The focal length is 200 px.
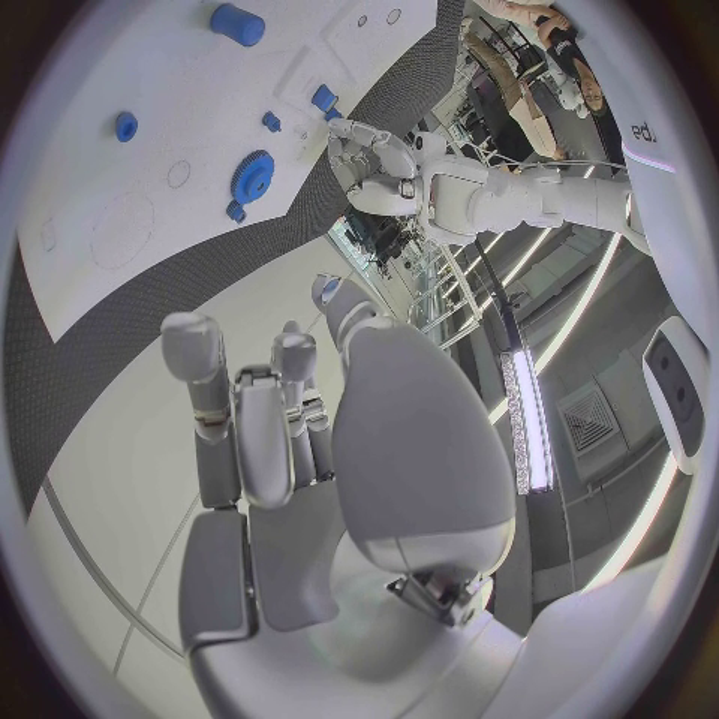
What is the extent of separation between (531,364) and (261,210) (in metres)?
0.78

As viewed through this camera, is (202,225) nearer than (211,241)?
Yes

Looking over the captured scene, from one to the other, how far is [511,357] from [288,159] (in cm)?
75.1

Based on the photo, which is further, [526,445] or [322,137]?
[526,445]

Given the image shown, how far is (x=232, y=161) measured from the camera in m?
0.16

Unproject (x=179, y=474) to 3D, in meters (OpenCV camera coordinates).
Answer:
(-0.917, 0.484, 0.770)

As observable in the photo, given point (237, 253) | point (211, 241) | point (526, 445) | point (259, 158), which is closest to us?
point (259, 158)

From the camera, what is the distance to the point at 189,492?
0.79 m

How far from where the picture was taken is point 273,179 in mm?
244

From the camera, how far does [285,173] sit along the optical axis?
0.26 m

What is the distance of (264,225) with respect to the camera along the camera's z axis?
1.109 ft

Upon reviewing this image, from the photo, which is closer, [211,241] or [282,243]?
[211,241]

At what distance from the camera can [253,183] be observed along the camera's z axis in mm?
191

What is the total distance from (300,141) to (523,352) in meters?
0.75

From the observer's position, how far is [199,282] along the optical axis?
28.0 centimetres

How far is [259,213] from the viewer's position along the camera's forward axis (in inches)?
11.41

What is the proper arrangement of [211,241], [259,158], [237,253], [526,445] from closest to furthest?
[259,158]
[211,241]
[237,253]
[526,445]

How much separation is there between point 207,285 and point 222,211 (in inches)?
5.82

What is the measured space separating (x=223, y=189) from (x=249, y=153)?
45mm

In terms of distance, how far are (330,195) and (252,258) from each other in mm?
255

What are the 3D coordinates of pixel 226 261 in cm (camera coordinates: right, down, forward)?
(-23.2, -14.4, 31.5)

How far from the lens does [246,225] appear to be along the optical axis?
0.28 meters

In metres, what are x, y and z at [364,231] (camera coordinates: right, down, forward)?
(0.114, -1.007, 1.846)
